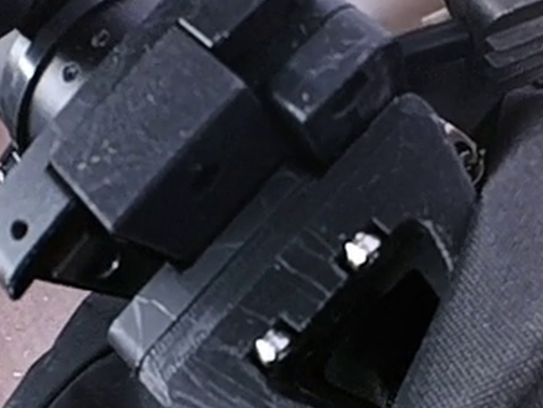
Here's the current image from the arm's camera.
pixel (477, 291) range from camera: 9.6 centimetres.
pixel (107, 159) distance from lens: 8.4 centimetres.
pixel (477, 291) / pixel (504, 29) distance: 5.4 centimetres.
